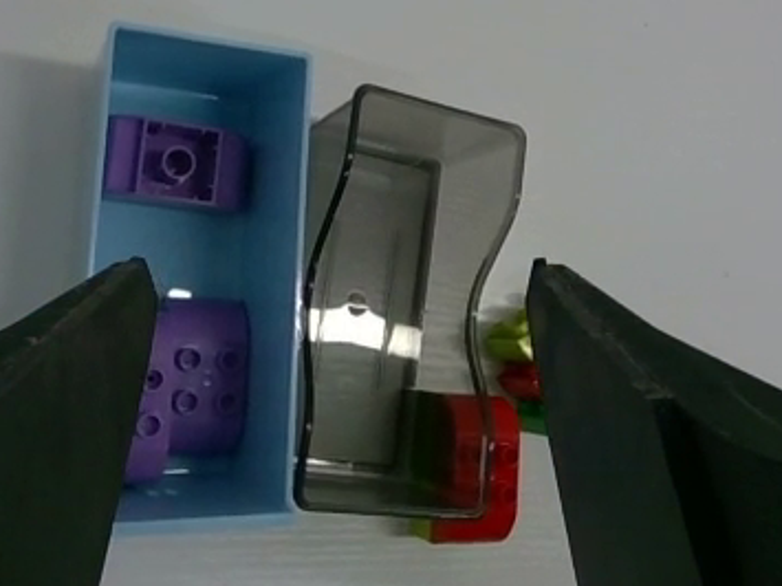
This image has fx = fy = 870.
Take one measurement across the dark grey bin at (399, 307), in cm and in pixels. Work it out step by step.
Actual span ~ 16.0 cm
Edge pixels: (404, 517), (423, 99)
Span in the image = sqrt((423 - 404)**2 + (517 - 99)**2) = 418 px
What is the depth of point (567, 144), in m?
0.457
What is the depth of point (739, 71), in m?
0.521
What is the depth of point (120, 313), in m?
0.134
